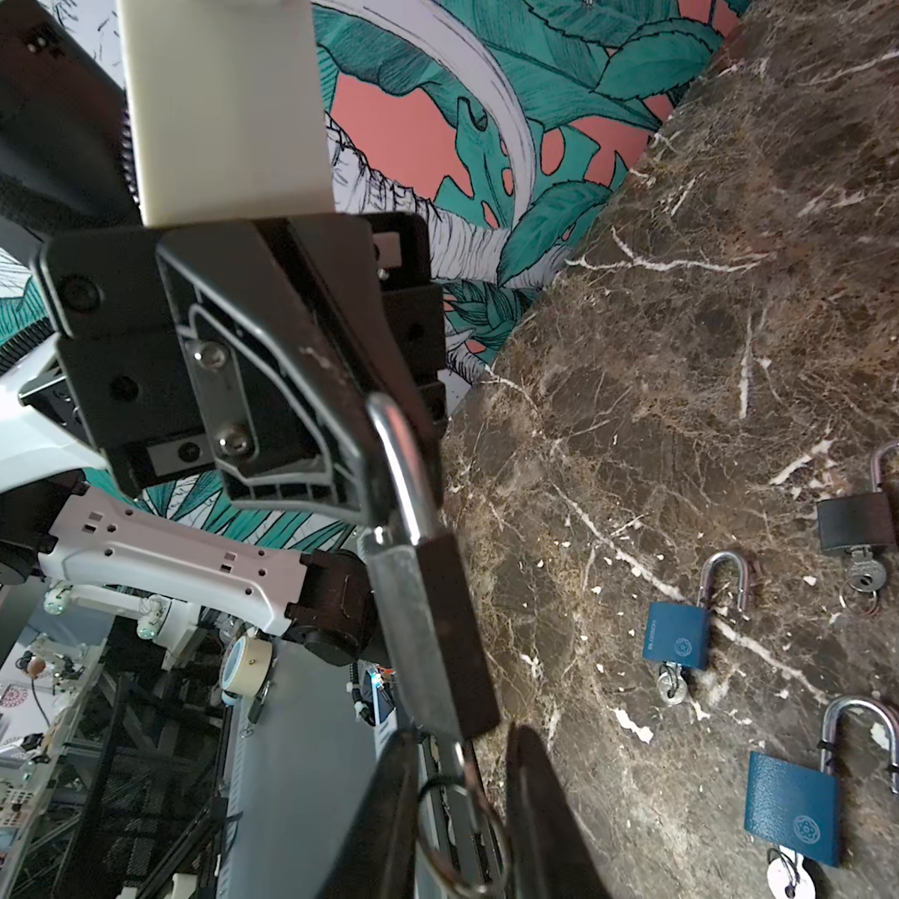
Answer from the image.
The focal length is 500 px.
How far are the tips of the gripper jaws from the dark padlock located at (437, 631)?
Around 1.6 inches to the dark padlock located at (437, 631).

